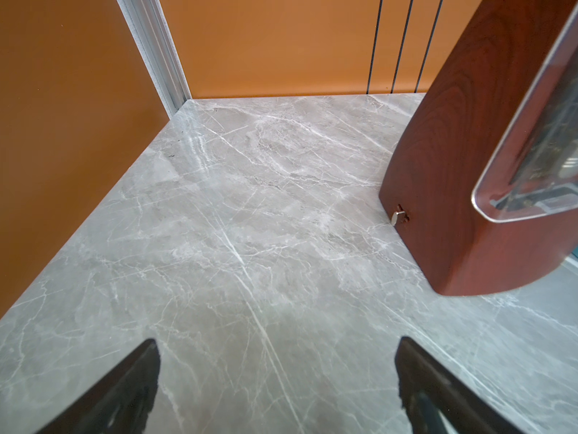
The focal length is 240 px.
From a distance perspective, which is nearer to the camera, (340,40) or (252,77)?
(340,40)

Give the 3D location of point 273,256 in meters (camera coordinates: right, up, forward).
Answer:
(-0.014, -0.031, 0.206)

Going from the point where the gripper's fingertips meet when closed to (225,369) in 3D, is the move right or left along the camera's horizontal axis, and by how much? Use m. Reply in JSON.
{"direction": "left", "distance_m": 0.037}

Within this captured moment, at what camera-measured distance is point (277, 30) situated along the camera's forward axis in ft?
1.175

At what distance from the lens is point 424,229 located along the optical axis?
17.6 cm

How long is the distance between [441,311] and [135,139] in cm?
41.0

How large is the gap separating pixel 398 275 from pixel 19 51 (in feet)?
1.289

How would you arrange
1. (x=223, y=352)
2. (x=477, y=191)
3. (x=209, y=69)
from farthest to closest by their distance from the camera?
(x=209, y=69)
(x=223, y=352)
(x=477, y=191)

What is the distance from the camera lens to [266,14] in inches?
13.61

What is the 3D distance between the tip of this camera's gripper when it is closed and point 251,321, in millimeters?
85

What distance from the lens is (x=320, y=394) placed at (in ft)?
0.479

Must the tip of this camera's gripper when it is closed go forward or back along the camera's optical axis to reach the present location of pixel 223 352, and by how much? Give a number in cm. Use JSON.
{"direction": "forward", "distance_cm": 6.7}

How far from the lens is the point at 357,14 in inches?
13.26

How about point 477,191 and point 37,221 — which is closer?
point 477,191

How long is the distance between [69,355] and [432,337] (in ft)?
0.816

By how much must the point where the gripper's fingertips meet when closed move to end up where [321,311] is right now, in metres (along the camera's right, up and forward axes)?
(0.027, -0.014, 0.079)

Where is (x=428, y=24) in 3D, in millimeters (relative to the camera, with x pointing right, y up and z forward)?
(191, 248, 338)

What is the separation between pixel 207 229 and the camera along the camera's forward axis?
23.1 cm

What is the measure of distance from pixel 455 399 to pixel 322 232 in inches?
6.06

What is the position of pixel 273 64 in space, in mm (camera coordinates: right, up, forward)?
(-26, 232, 390)

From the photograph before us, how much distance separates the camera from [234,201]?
0.823 feet

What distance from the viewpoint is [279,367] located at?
156mm

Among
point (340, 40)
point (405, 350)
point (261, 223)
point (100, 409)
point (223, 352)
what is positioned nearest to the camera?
point (100, 409)

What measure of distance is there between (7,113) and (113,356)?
237 mm

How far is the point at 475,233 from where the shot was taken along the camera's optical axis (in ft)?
0.452

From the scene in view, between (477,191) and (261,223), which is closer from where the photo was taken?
(477,191)

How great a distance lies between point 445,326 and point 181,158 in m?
0.313
